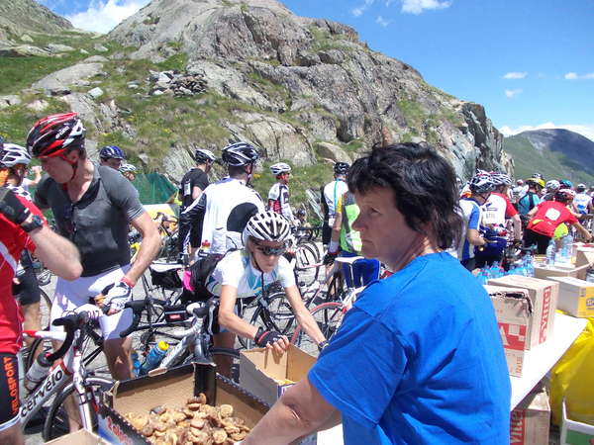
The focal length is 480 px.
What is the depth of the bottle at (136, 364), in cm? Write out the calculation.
Edge pixels: (135, 351), (137, 376)
Actual span ~ 14.9 cm
Span in pixels = sqrt((137 - 135)**2 + (376 - 351)**2) = 25 px
Distance = focal length * actual span / span in pixels = 480 * 14.9 / 25 = 286.1 cm
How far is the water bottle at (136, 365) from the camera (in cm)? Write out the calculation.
Edge pixels: (134, 351), (137, 376)
Actual span ~ 15.4 cm
Span in pixels = sqrt((137 - 134)**2 + (376 - 351)**2) = 25 px
Distance = focal length * actual span / span in pixels = 480 * 15.4 / 25 = 295.7 cm
